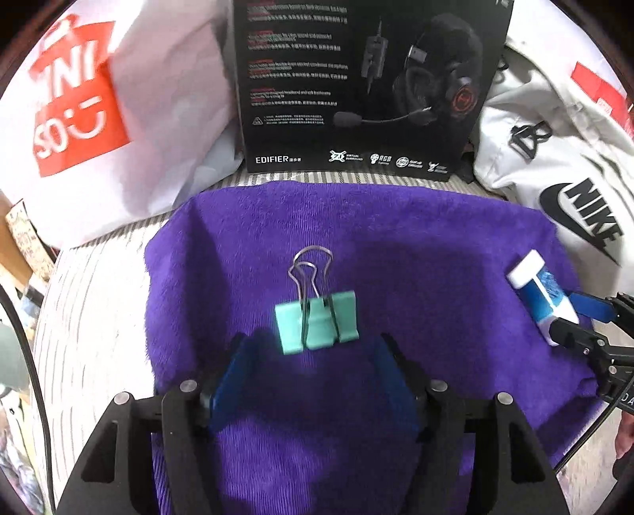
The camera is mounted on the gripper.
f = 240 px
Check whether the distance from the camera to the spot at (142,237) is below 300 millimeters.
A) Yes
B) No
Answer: A
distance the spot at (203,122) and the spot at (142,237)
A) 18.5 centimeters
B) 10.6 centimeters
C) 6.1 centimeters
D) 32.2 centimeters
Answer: B
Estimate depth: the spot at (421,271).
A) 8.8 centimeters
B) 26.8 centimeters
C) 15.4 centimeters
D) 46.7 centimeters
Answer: C
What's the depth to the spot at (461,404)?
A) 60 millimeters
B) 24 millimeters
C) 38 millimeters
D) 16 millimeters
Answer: A
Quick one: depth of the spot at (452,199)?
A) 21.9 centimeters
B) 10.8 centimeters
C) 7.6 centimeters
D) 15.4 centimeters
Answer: D
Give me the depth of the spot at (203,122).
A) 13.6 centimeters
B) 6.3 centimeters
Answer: A
